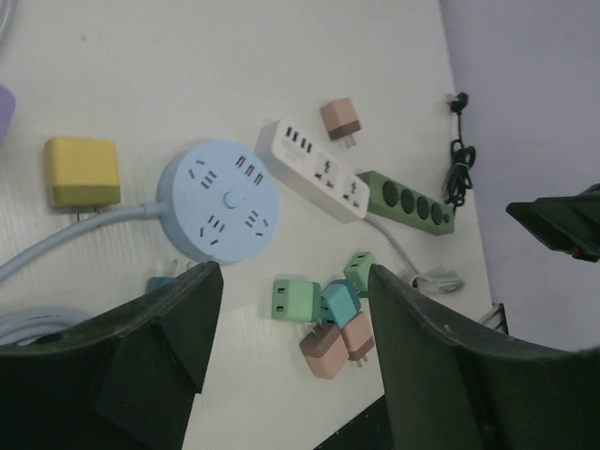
[request] What is the distance between the camera and the yellow plug @ column 82, row 172? Report lengths in mm. No need to be exact. Digits only.
[reply] 241
[request] Need to know how much deeper the spot at pixel column 562, row 308 is than the spot at pixel column 213, row 413. Report lengths in mm. No need to be exact. Digits only.
[reply] 422
[request] Looking at this photo, what's the depth of the spot at pixel column 320, row 107? Report lengths in mm. No need to be exact. Digits only.
[reply] 463
[request] Could you estimate how far the spot at pixel column 481, row 336 is from the camera? Report lengths in mm. No need to be exact. Digits only.
[reply] 76
[request] What distance separates the spot at pixel column 563, row 45 from the camera? Report lengths in mm. No need to be exact. Digits only.
[reply] 683
[request] Let me know the depth of the spot at pixel column 172, row 323. Report lengths in mm. No need to be exact. Digits only.
[reply] 98
